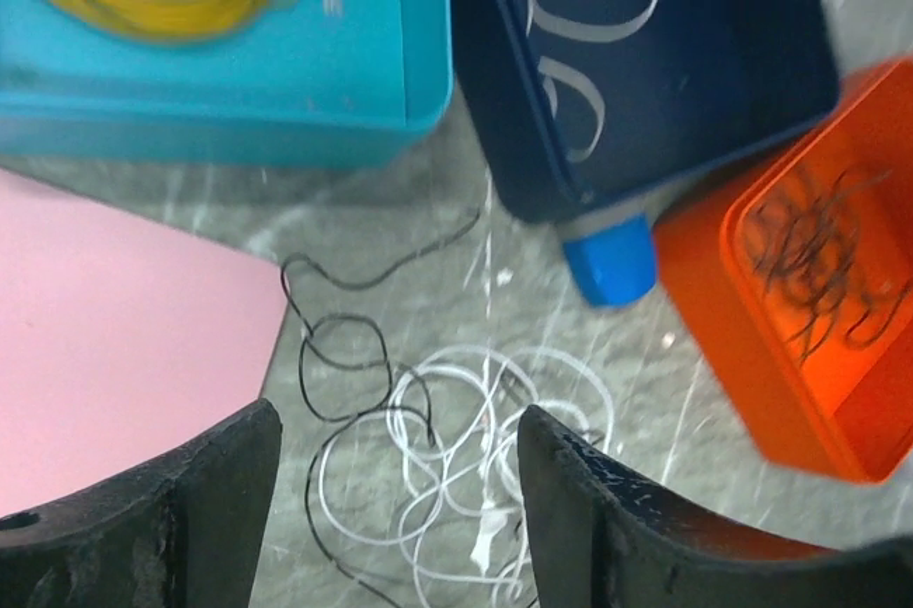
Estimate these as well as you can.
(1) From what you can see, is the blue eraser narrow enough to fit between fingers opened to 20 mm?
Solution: no
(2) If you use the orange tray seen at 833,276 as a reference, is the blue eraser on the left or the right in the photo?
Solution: left
